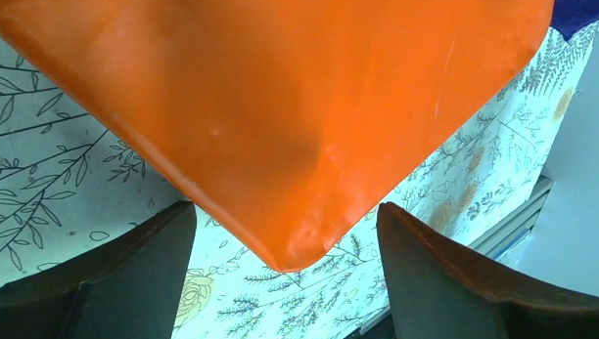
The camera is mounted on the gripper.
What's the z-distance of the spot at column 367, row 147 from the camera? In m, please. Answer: 0.176 m.
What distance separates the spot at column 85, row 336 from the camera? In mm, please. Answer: 71 mm.
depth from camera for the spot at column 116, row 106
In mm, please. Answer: 101 mm.
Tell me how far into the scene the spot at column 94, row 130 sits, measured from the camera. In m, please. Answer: 0.114 m.
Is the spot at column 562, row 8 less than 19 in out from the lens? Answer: Yep.
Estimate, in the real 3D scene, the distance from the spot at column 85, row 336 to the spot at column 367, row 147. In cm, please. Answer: 12.9 cm.
